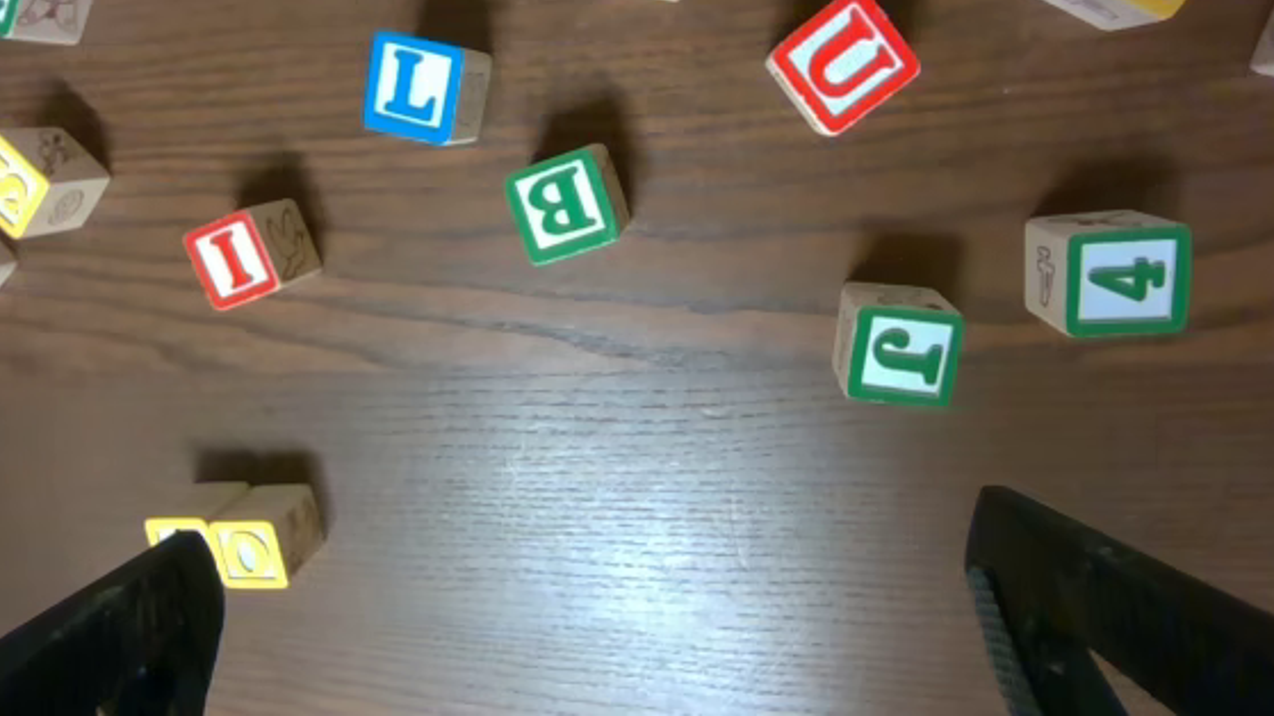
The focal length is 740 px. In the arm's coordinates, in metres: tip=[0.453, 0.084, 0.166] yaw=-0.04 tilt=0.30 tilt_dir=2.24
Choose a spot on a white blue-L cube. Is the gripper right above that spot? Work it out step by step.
White blue-L cube: at (429, 76)
Where the gripper would land: (667, 305)
Error right in the image ~ -0.072 m
Error up in the image ~ 0.075 m
Image right, in the arm's axes = (cos(yaw), sin(yaw)) = (cos(-0.04), sin(-0.04)) = (0.999, -0.040)
Image up, in the arm's axes = (-sin(yaw), cos(yaw)) = (0.040, 0.999)
Move = error right * image right + error up * image up = -0.072 * (0.999, -0.040) + 0.075 * (0.040, 0.999) = (-0.069, 0.078) m
Target = tip + move = (0.453, 0.084) + (-0.069, 0.078) = (0.384, 0.162) m
Length of the move = sqrt((-0.069)**2 + 0.078**2) = 0.104 m
Lined up (within 0.02 m)? 0.104 >= 0.02, so no
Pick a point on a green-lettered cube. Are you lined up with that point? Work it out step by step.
Green-lettered cube: at (1108, 258)
Where the gripper would land: (667, 305)
Error right in the image ~ 0.123 m
Error up in the image ~ 0.025 m
Image right, in the arm's axes = (cos(yaw), sin(yaw)) = (cos(-0.04), sin(-0.04)) = (0.999, -0.040)
Image up, in the arm's axes = (-sin(yaw), cos(yaw)) = (0.040, 0.999)
Move = error right * image right + error up * image up = 0.123 * (0.999, -0.040) + 0.025 * (0.040, 0.999) = (0.124, 0.020) m
Target = tip + move = (0.453, 0.084) + (0.124, 0.020) = (0.577, 0.104) m
Length of the move = sqrt(0.124**2 + 0.020**2) = 0.126 m
Lined up (within 0.02 m)? 0.126 >= 0.02, so no
